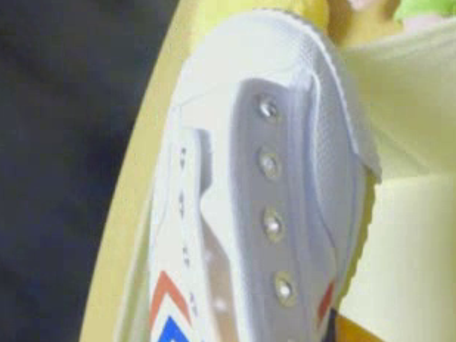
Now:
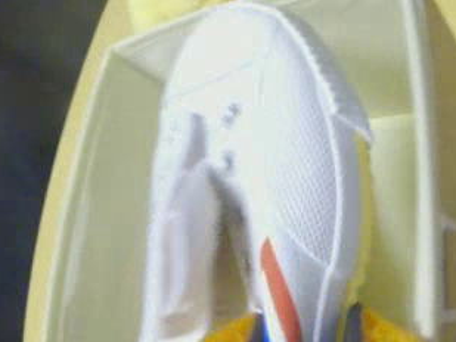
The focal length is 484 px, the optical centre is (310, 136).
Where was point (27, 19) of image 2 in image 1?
[81, 53]
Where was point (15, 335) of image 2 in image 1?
out of view
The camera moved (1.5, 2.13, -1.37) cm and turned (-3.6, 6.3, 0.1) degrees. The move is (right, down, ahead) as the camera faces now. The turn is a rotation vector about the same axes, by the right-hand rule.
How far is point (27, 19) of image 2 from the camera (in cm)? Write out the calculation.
In image 1: (81, 53)
Lens distortion: too large to triangulate
Depth by eye ≈ 70.4 cm
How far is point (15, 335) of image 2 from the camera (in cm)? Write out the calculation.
In image 1: out of view, so can't triangulate
Depth by eye ≈ 62.3 cm
